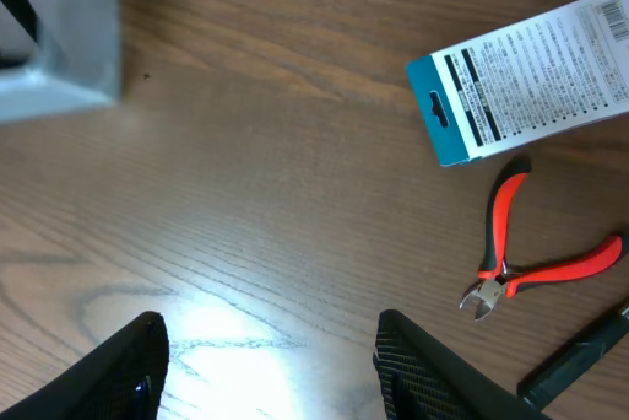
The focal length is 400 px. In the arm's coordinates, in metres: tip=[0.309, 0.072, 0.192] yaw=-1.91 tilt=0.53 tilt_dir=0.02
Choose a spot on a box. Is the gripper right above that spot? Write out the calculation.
Box: at (560, 70)
Where the gripper would land: (322, 263)
Offset right in the image ≈ 0.150 m
Offset up in the image ≈ 0.124 m
Image right, in the arm's axes = (cos(yaw), sin(yaw)) = (cos(-1.91), sin(-1.91)) = (-0.333, -0.943)
Image up, in the arm's axes = (-sin(yaw), cos(yaw)) = (0.943, -0.333)
Move = offset right × image right + offset up × image up = 0.150 × (-0.333, -0.943) + 0.124 × (0.943, -0.333) = (0.067, -0.183) m
Goal = tip + move = (0.309, 0.072) + (0.067, -0.183) = (0.376, -0.111) m
Distance to move = √(0.067² + (-0.183)²) = 0.195 m
Lined up (within 0.02 m)? 0.195 ≥ 0.02, so no
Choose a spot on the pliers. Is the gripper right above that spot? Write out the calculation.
Pliers: at (504, 280)
Where the gripper would land: (322, 263)
Offset right in the image ≈ 0.122 m
Offset up in the image ≈ -0.009 m
Image right, in the arm's axes = (cos(yaw), sin(yaw)) = (cos(-1.91), sin(-1.91)) = (-0.333, -0.943)
Image up, in the arm's axes = (-sin(yaw), cos(yaw)) = (0.943, -0.333)
Move = offset right × image right + offset up × image up = 0.122 × (-0.333, -0.943) + (-0.009) × (0.943, -0.333) = (-0.049, -0.112) m
Goal = tip + move = (0.309, 0.072) + (-0.049, -0.112) = (0.260, -0.040) m
Distance to move = √((-0.049)² + (-0.112)²) = 0.122 m
Lined up (within 0.02 m)? 0.122 ≥ 0.02, so no
